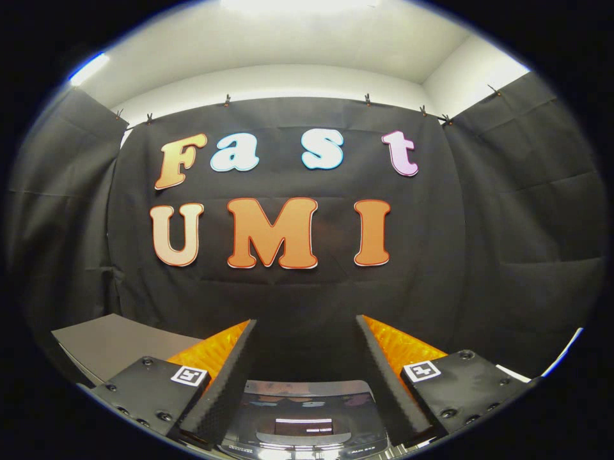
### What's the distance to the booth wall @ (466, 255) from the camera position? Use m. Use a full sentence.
The distance from the camera to the booth wall @ (466, 255) is 0.884 m.

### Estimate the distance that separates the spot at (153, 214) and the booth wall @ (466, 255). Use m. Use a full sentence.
The segment joining the spot at (153, 214) and the booth wall @ (466, 255) has a length of 1.668 m.

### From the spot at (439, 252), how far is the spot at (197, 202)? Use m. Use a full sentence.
From the spot at (439, 252) to the spot at (197, 202) it is 1.200 m.

